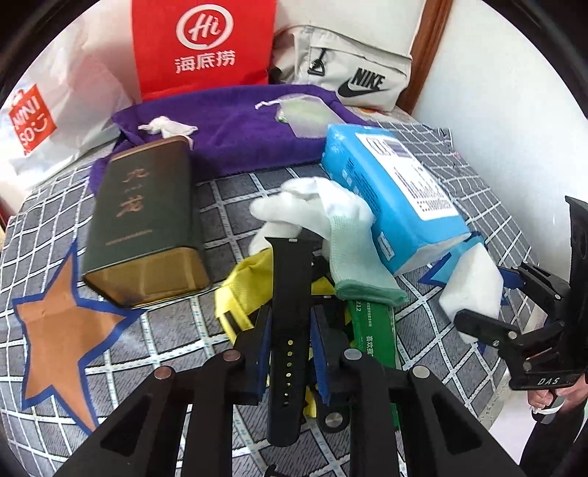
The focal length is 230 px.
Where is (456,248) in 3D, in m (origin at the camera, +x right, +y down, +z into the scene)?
(0.198, -0.008, 0.217)

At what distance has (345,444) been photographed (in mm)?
112

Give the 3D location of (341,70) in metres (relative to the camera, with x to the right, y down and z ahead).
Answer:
(0.097, -0.353, 0.317)

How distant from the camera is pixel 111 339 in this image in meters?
0.122

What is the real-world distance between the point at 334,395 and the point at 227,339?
95 millimetres

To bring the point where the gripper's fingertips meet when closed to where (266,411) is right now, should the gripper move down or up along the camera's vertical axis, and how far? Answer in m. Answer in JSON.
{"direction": "down", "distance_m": 0.065}

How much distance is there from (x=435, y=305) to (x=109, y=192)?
0.280 metres

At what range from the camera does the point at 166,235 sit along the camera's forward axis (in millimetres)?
106

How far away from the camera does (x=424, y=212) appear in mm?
154

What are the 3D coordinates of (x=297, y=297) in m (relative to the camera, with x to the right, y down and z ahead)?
(0.004, 0.022, 0.119)

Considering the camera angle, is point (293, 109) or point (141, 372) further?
point (293, 109)

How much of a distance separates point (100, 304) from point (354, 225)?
0.690ft

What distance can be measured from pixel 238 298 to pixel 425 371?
0.105 meters

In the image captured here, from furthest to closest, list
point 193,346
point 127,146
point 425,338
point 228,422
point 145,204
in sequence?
point 127,146 → point 425,338 → point 193,346 → point 145,204 → point 228,422

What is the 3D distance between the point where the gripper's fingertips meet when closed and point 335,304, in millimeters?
31

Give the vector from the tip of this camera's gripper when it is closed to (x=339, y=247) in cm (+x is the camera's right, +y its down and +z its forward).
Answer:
(3.2, -4.0, 1.6)

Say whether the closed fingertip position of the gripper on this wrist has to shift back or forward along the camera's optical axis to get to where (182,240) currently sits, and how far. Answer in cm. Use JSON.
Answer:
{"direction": "back", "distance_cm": 2.3}

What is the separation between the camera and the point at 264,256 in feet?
0.465

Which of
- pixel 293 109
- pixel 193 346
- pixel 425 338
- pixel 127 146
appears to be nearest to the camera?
pixel 193 346

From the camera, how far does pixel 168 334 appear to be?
0.135 m

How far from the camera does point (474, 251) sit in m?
0.149

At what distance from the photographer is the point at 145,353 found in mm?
124

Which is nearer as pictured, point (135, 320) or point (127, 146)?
point (135, 320)

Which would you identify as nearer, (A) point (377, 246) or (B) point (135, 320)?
(B) point (135, 320)

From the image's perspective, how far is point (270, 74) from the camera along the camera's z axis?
0.326m

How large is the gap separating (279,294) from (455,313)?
0.427 feet

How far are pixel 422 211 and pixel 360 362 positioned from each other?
0.136 meters
